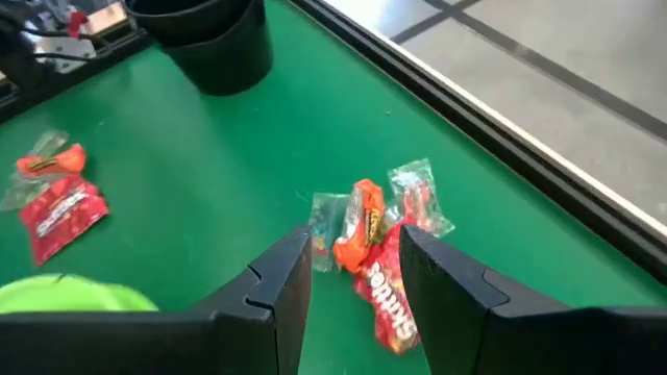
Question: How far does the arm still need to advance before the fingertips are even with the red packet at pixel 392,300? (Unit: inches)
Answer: 3.9 inches.

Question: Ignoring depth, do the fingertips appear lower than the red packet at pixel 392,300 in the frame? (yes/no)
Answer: No.

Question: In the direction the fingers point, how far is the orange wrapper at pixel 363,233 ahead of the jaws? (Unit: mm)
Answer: 140 millimeters.

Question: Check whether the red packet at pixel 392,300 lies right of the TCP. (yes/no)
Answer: Yes.

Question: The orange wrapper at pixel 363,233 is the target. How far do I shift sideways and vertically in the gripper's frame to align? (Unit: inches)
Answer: Right by 0.5 inches and down by 2.9 inches.

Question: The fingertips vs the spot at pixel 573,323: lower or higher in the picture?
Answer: Higher.

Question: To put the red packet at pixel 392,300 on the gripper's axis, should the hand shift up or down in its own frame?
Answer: Down.

